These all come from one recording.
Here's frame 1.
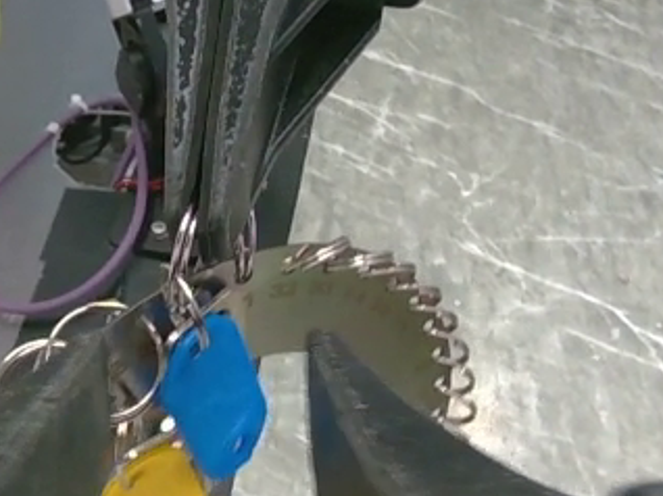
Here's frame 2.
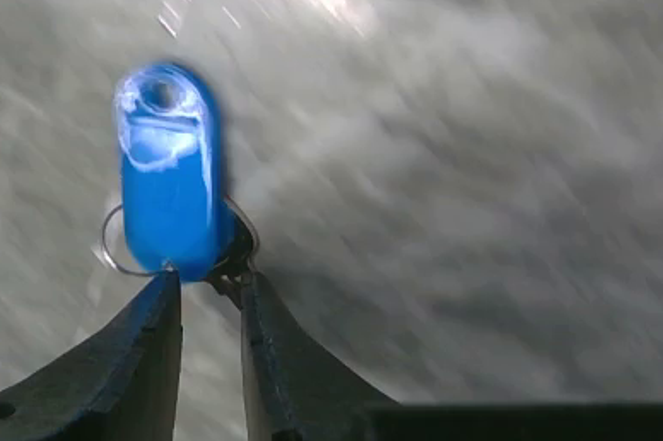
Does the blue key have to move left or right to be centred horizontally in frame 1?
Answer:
right
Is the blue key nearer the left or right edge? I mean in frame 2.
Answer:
left
